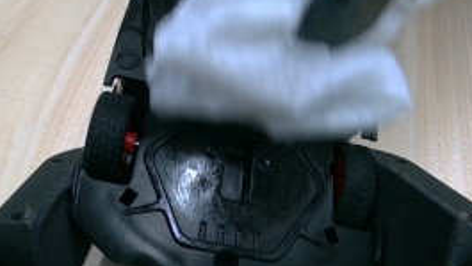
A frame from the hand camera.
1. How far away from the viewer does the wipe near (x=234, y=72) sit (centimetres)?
7.2 centimetres
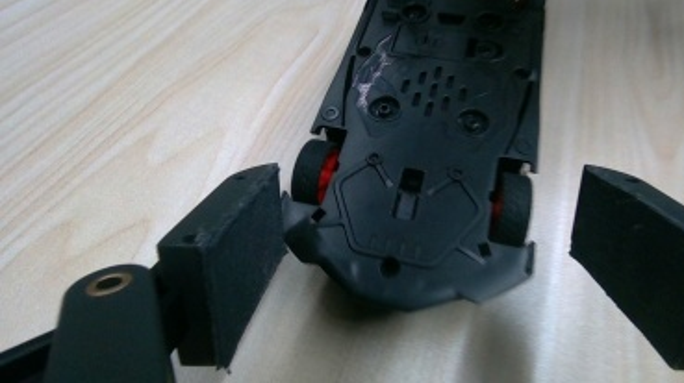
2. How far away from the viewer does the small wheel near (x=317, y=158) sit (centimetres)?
10.1 centimetres
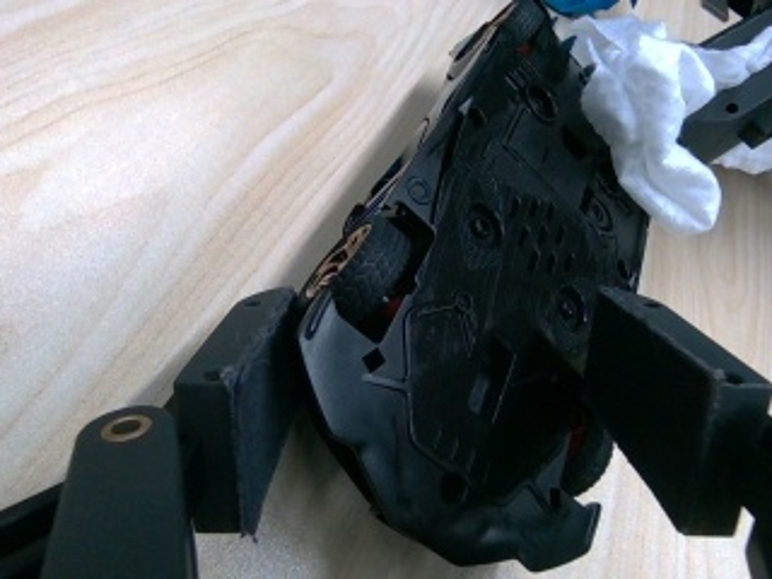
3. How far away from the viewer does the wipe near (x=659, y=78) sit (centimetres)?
11.7 centimetres
